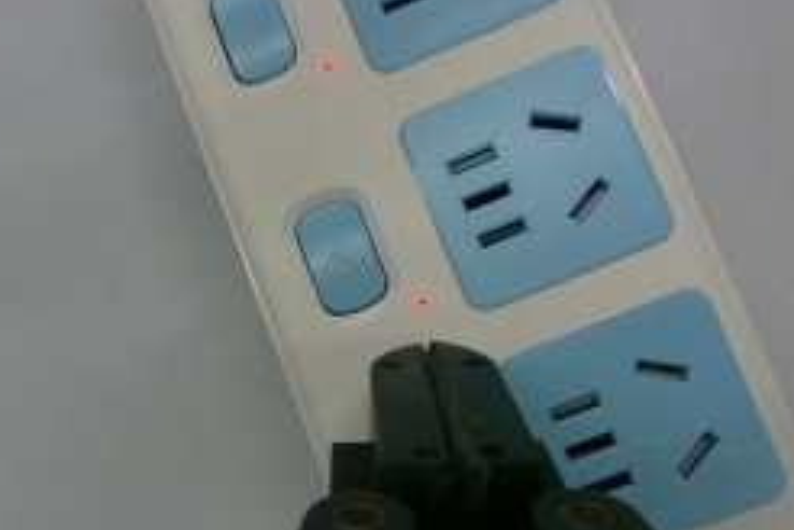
Splitting the picture with one vertical line so the power strip and the blue switch land on different sides, which side gets the blue switch: left or right?
left

After a quarter turn clockwise, is the power strip above or below the blue switch?
below

